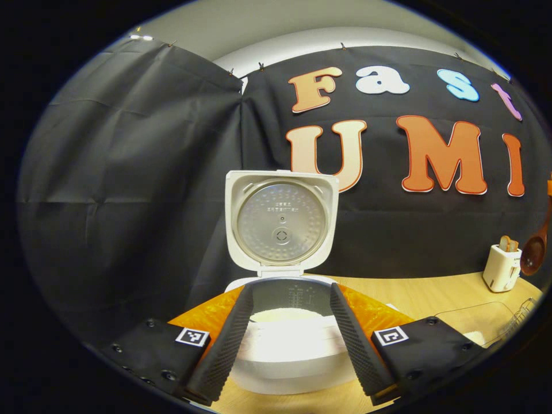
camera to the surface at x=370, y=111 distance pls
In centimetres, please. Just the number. 58.6
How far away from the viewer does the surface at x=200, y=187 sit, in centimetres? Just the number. 75.0
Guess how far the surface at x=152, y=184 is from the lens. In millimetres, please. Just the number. 553
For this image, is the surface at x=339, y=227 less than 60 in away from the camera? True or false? True
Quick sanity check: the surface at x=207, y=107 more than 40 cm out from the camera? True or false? True
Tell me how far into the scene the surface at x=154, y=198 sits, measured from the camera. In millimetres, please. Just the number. 563
